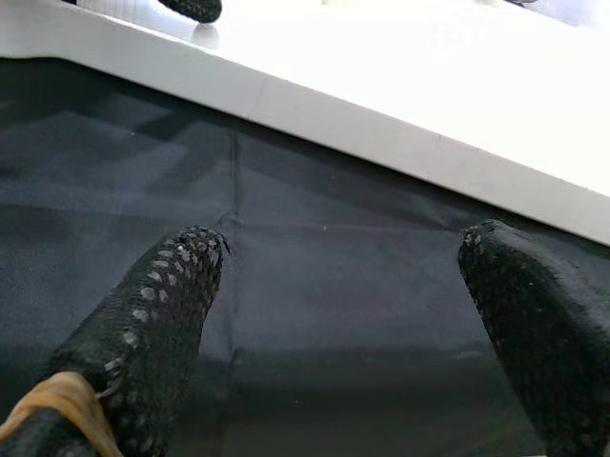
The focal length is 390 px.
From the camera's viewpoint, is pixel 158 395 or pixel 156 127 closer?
pixel 158 395

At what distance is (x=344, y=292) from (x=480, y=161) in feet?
0.386

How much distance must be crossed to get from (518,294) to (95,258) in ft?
0.603

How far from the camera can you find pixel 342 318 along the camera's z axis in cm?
21.4

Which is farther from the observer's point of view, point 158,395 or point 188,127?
point 188,127

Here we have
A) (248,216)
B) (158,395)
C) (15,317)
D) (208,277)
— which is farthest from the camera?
(248,216)

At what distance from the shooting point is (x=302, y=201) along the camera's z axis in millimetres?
245

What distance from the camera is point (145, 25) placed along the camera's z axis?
0.244m

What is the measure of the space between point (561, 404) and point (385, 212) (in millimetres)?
195

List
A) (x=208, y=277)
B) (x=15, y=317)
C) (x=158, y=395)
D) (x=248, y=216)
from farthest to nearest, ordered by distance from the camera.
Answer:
(x=248, y=216) → (x=15, y=317) → (x=208, y=277) → (x=158, y=395)

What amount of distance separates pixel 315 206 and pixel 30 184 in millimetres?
155

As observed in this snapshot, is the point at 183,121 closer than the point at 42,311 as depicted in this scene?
No

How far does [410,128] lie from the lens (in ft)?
0.763

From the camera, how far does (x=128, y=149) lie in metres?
0.229

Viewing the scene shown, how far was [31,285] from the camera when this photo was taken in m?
0.175

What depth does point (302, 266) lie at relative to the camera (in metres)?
0.223

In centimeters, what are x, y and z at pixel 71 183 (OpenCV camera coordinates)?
(-12.6, -2.1, 20.7)

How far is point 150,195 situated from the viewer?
21.7cm

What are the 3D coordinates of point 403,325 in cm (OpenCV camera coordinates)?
(5.6, 5.9, 22.1)

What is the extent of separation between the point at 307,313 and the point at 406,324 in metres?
0.059

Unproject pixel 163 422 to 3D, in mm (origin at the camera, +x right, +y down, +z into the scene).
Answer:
(-24, 34, 65)

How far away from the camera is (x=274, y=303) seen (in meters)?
0.207

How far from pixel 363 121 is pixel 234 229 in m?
0.100
